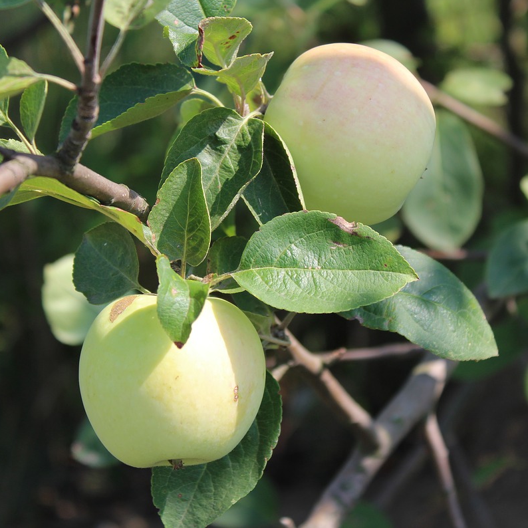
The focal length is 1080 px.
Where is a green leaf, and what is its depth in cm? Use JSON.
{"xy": [320, 264], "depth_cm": 39.9}
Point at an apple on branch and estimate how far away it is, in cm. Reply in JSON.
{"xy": [354, 130], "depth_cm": 41.4}
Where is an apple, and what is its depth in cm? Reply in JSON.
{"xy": [171, 383], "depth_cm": 38.1}
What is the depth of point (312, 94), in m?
0.42
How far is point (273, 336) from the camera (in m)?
0.45
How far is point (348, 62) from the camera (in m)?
0.43
